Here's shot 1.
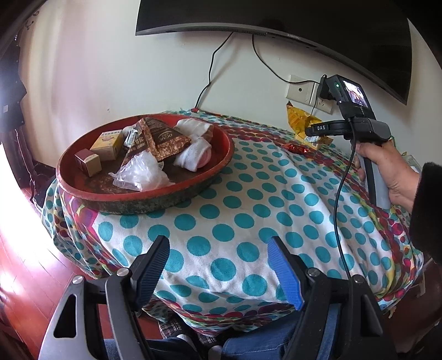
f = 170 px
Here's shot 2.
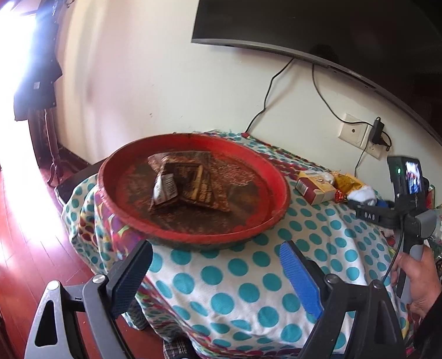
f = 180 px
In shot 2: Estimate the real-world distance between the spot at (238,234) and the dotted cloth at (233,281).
5.4 centimeters
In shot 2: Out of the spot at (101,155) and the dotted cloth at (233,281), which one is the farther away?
the spot at (101,155)
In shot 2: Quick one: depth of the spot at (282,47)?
35.5 centimeters
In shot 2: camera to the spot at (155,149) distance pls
39.7 centimeters
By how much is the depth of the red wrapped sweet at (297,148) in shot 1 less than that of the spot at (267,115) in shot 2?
16.3 centimeters
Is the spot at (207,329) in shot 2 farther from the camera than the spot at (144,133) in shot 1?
nope
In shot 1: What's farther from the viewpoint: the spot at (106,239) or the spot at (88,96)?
the spot at (88,96)
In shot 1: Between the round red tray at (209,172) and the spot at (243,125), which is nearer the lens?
the round red tray at (209,172)
